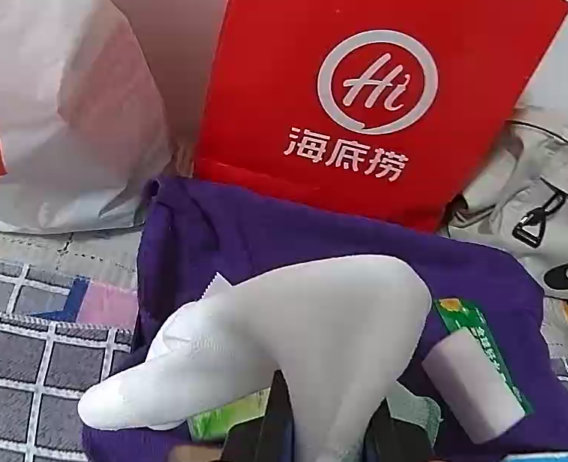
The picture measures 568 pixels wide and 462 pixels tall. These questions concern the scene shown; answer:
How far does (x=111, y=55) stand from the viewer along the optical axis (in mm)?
248

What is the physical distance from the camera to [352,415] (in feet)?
0.32

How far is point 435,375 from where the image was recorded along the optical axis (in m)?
0.30

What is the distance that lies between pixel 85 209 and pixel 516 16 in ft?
1.09

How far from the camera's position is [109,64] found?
0.25 metres

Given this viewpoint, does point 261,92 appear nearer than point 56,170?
No

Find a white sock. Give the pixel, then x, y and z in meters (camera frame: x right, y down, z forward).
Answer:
(271, 340), at (-0.003, 0.027, 0.112)

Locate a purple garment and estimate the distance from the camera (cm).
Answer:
[489,294], 40.4 cm

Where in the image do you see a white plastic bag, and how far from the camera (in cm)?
(8, 17), 18.1 cm

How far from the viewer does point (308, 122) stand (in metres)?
0.33

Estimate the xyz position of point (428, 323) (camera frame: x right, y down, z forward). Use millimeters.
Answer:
(123, 78, 374)

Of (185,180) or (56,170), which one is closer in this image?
(56,170)

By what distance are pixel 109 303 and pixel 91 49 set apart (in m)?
0.17

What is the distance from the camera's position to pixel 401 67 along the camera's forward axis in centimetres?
29.8

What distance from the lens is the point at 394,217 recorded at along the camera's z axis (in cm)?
39.9

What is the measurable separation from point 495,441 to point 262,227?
0.25 m

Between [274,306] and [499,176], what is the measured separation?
362mm

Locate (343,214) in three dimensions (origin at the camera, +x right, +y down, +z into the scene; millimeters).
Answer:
(50, -14, 388)

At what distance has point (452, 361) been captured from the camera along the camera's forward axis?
292 mm

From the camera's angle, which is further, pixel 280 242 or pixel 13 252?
pixel 280 242
